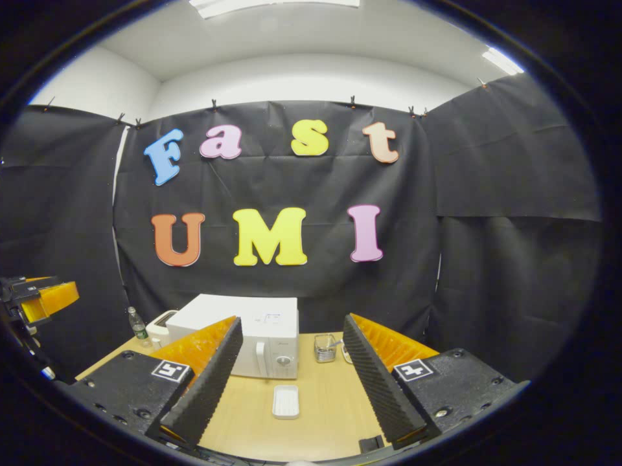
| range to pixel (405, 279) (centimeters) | 100.7 |
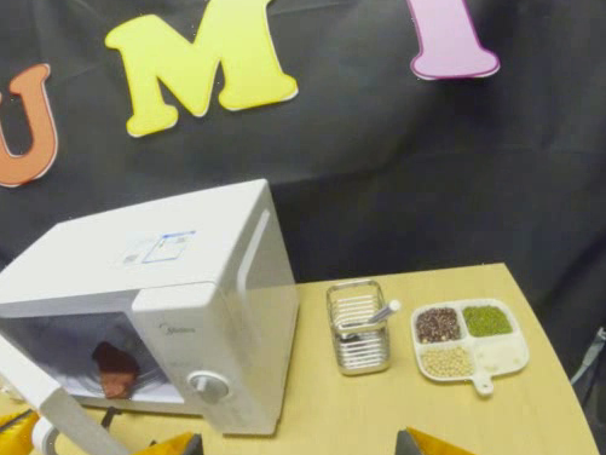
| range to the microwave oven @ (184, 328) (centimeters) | 32.3 |
